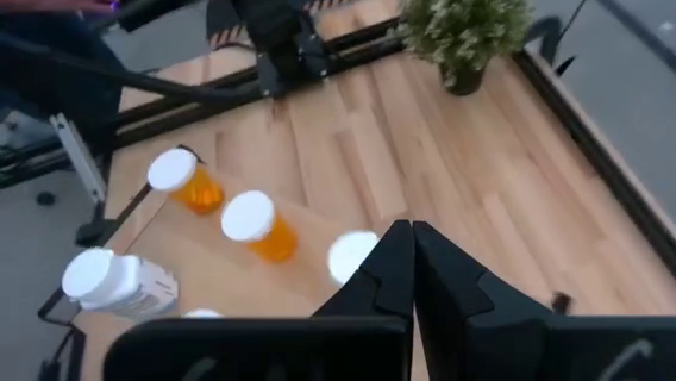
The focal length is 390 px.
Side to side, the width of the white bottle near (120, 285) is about 5cm.
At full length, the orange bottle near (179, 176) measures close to 8cm.
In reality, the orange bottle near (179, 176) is 4cm wide.
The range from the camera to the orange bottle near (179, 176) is 36cm.
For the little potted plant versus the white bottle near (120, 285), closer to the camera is the white bottle.
